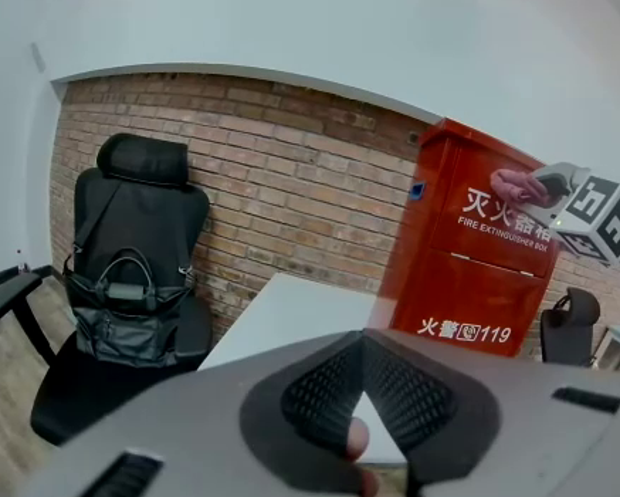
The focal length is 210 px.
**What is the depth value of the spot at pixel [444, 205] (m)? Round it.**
That's 0.30 m.

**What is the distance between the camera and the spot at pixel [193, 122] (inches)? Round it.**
Depth: 31 in.

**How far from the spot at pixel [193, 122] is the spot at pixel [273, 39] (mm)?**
Best guess: 469 mm.

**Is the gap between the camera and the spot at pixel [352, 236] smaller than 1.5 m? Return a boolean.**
true

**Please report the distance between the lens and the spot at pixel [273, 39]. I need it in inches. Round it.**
Estimated at 21 in.

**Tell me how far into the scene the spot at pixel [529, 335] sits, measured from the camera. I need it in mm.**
Looks like 760 mm.

